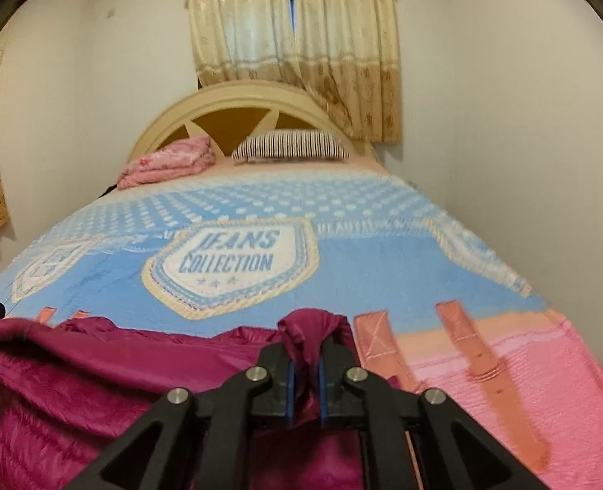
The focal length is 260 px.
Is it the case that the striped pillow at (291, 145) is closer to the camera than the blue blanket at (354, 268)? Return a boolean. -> False
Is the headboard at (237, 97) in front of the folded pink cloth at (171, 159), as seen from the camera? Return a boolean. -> False
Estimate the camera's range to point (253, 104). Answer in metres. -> 1.484 m.
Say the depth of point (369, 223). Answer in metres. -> 0.575 m.
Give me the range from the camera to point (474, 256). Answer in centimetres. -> 45.1 cm.
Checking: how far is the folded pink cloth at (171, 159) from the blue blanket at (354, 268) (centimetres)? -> 126.3 cm.
